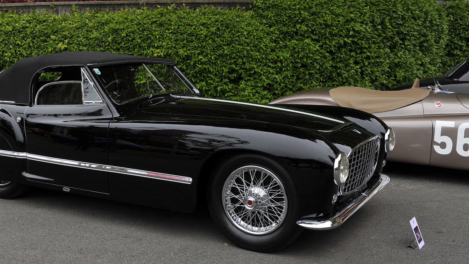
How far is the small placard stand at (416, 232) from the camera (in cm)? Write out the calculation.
Endpoints: (414, 216), (415, 248)
Actual size ≈ 24.0 cm
Apparent size = √((415 − 414)² + (248 − 216)²) = 32 px
Focal length ≈ 480 px
Depth = focal length × actual size ÷ apparent size = 480 × 24.0 ÷ 32 = 360.0 cm
